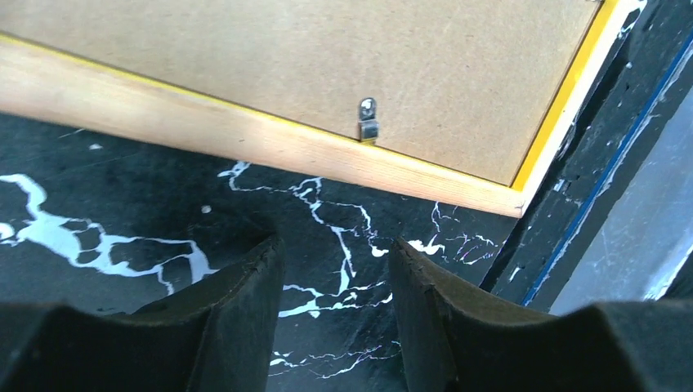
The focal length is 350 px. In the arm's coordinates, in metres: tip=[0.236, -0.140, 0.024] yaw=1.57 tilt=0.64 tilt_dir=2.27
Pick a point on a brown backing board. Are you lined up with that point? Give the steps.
Brown backing board: pixel (458, 63)
Where the gripper would land if lowered straight down: (321, 228)
Offset right in the image ≈ 0.062 m
Offset up in the image ≈ 0.067 m
Image right, in the arm's axes = (cos(yaw), sin(yaw)) = (cos(1.57), sin(1.57)) = (0.001, 1.000)
Image up, in the arm's axes = (-sin(yaw), cos(yaw)) = (-1.000, 0.001)
Move = offset right * image right + offset up * image up = 0.062 * (0.001, 1.000) + 0.067 * (-1.000, 0.001) = (-0.067, 0.062) m
Goal = tip + move = (0.236, -0.140) + (-0.067, 0.062) = (0.169, -0.078) m
Distance to move = sqrt((-0.067)^2 + 0.062^2) = 0.091 m
Lined up (within 0.02 m)? 0.091 >= 0.02, so no
